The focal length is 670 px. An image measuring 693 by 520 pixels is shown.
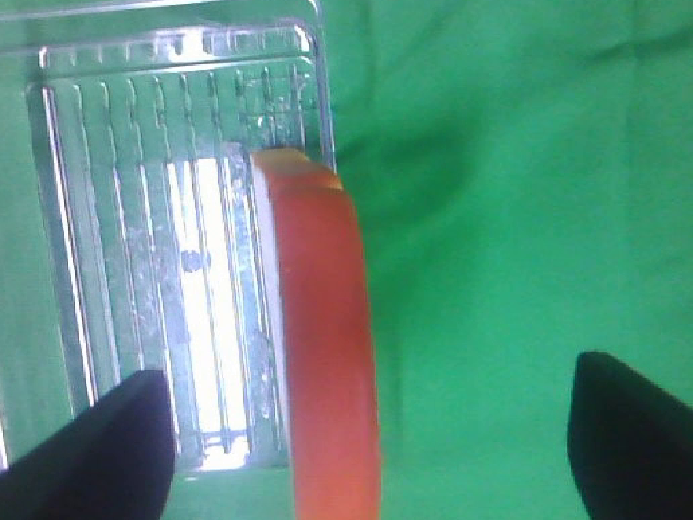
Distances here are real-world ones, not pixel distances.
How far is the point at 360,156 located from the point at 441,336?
8.3cm

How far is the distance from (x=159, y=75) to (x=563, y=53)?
0.525 feet

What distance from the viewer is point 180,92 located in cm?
27.0

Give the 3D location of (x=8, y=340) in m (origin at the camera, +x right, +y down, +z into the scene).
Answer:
(-0.144, 0.034, 0.293)

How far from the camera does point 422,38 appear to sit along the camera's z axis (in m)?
0.261

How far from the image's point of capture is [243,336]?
286mm

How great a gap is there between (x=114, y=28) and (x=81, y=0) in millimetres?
16

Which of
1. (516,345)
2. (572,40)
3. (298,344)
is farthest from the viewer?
(516,345)

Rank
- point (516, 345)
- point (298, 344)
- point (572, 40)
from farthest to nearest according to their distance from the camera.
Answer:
point (516, 345) > point (572, 40) > point (298, 344)

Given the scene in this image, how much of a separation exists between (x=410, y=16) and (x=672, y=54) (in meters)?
0.102

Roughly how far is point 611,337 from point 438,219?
87 millimetres

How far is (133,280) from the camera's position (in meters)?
0.285

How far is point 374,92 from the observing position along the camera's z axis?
266 mm

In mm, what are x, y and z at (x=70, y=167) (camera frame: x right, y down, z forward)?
(-113, -38, 278)

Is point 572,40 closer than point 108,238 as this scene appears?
Yes

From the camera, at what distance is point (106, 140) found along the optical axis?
0.902 ft

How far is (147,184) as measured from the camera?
0.277m

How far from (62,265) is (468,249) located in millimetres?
168

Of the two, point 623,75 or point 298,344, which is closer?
point 298,344

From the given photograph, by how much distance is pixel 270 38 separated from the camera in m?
0.264

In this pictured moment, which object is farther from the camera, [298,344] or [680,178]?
[680,178]

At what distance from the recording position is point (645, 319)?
0.909 feet

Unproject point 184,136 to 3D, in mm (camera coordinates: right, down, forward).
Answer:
(-66, -50, 273)
